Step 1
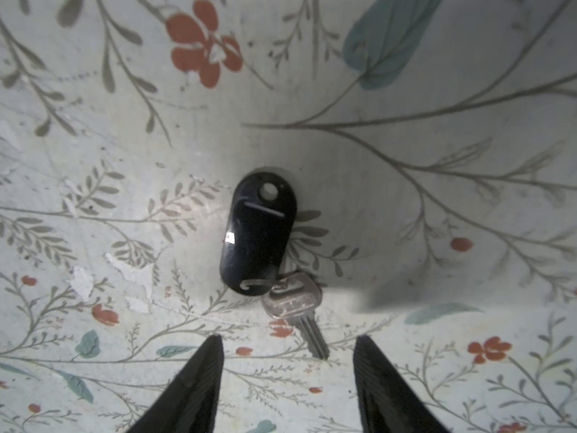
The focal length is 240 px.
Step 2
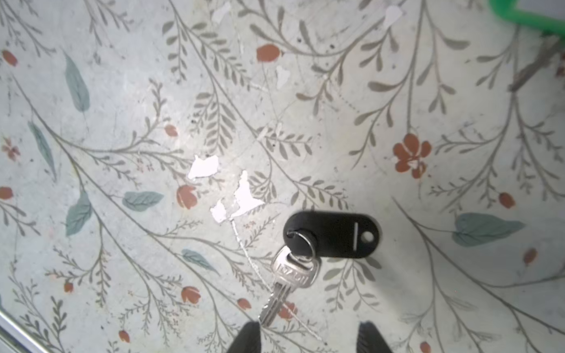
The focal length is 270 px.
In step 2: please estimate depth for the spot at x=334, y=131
12.9 cm

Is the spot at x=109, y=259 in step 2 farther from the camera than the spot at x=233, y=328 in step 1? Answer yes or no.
yes

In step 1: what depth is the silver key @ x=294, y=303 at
10.1 cm

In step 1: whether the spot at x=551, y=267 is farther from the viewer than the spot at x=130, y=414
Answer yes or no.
no

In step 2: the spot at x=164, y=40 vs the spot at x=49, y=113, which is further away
the spot at x=49, y=113

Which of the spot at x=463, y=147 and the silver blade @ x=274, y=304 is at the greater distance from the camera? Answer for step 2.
the silver blade @ x=274, y=304

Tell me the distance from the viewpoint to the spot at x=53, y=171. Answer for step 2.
16.3 cm

